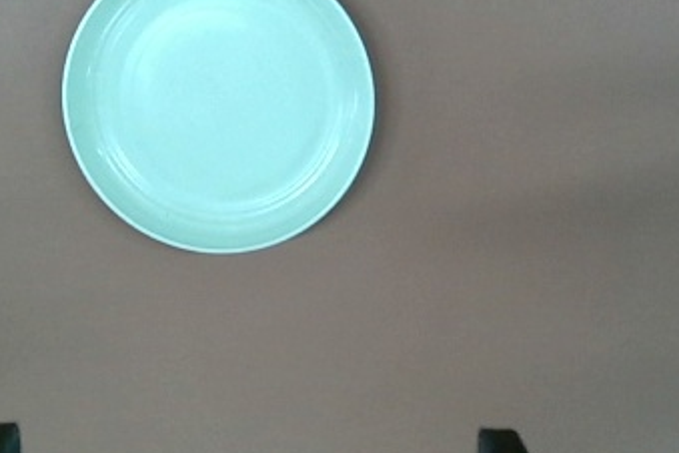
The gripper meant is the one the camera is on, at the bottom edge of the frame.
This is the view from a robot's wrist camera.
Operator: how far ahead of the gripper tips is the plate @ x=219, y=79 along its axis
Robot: about 14.1 in
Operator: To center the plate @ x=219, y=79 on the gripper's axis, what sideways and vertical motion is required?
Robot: left by 1.7 in, up by 2.9 in
